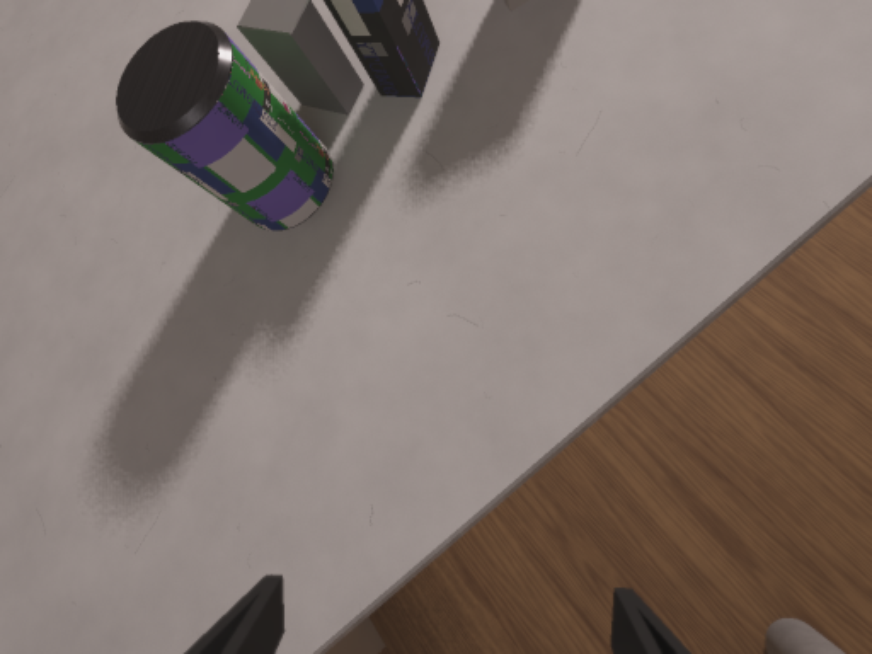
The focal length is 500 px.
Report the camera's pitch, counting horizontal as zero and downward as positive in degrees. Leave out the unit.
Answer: 66
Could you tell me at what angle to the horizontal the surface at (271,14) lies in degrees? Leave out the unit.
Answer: 0
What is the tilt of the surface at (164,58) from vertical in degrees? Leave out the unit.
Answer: 90
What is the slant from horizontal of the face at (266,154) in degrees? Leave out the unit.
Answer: 90
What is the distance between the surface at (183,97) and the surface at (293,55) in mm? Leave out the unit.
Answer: 91
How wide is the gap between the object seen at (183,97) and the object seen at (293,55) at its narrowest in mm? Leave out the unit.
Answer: 25
